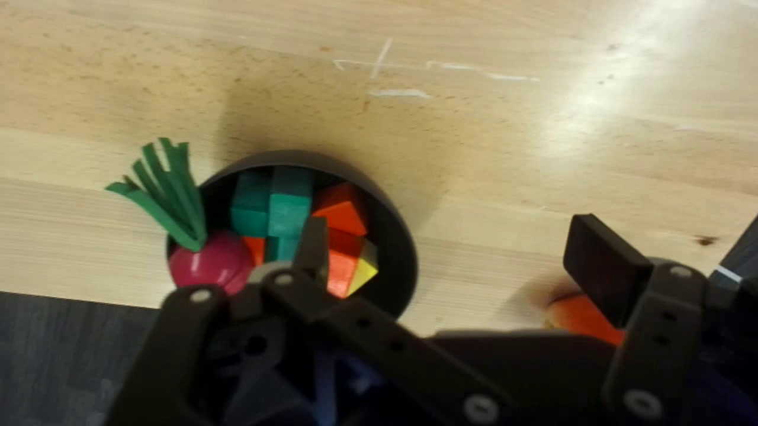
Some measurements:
**Between the red block at (338, 205) and the black bowl at (388, 290), how far is it? Use a full sentence.**
Measured in 3D, the distance from the black bowl at (388, 290) to the red block at (338, 205) is 7.4 centimetres.

**How much jaw opening does the red block at (338, 205) require? Use a full sentence.**
Edge to edge, the red block at (338, 205) spans 3.7 centimetres.

**What's the as-the-crow-flies distance from the yellow block at (367, 268) to the green block at (291, 197)? Use a full sentence.**
Measured in 3D, the distance from the yellow block at (367, 268) to the green block at (291, 197) is 7.6 centimetres.

